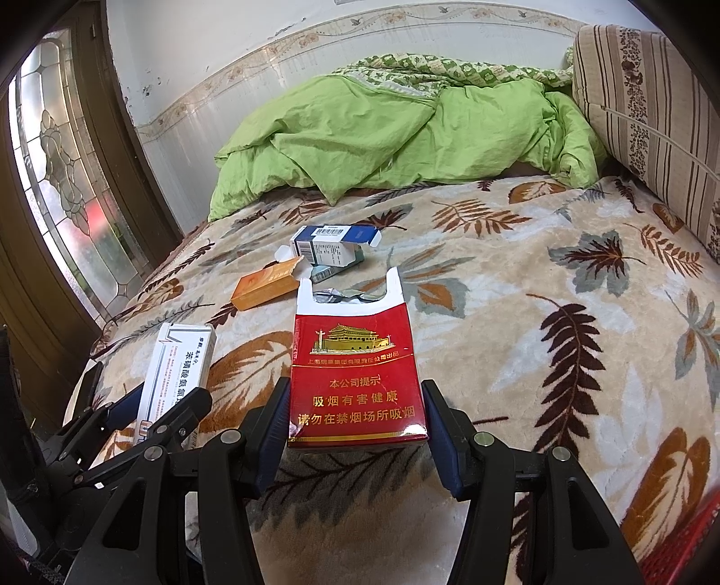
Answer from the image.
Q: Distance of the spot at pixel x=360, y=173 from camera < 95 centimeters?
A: Yep
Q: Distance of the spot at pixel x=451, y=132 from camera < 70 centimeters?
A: Yep
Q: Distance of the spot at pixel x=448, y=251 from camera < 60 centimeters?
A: Yep
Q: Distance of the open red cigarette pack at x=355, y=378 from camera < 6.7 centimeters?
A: Nope
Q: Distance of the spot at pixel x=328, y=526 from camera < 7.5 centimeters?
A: Nope
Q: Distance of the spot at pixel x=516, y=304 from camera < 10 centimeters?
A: Nope
